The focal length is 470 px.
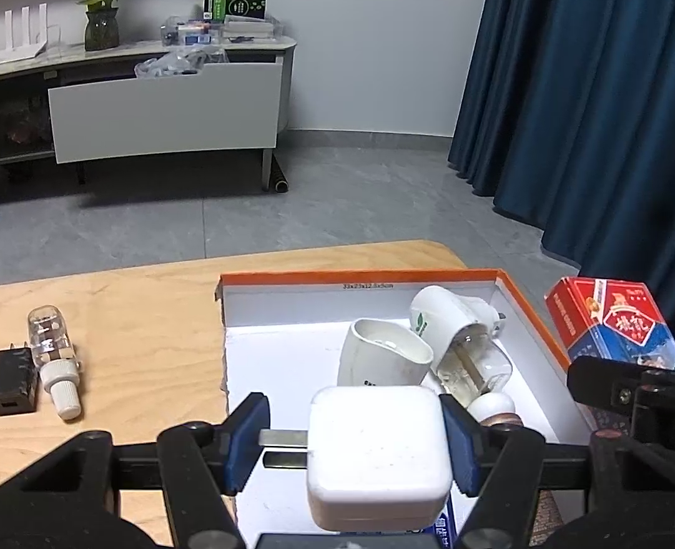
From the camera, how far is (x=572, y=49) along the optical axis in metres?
1.103

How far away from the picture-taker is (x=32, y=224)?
1.110m

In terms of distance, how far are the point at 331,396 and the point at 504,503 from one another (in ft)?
0.239

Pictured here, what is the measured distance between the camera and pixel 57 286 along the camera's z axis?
36.3cm

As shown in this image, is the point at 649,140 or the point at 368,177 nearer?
the point at 649,140

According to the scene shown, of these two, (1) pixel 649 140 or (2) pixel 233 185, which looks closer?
(1) pixel 649 140

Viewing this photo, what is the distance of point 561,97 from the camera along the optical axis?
119.4 cm

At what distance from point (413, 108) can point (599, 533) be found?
5.927 ft

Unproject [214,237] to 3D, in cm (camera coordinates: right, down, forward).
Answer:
(-31.0, -9.6, 114.9)

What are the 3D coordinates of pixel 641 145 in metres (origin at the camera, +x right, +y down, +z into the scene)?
(0.724, -0.320, 0.918)

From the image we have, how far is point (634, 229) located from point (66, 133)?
1.441 metres

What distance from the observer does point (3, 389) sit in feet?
0.801

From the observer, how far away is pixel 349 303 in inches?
13.83

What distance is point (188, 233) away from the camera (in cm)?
115.2

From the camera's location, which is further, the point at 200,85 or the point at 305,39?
the point at 305,39

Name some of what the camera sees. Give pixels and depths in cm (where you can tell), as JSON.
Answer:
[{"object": "white cap", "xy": [55, 368], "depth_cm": 25.8}, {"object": "white cup", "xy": [381, 355], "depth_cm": 25.9}, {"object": "clear bottle", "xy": [463, 336]}, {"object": "black charger", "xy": [10, 383], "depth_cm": 24.9}, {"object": "white square charger", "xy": [378, 455], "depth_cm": 11.6}, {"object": "orange-rimmed white box", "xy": [353, 280], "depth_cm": 34.4}]

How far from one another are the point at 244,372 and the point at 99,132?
0.981m

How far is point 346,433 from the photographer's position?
0.403 feet
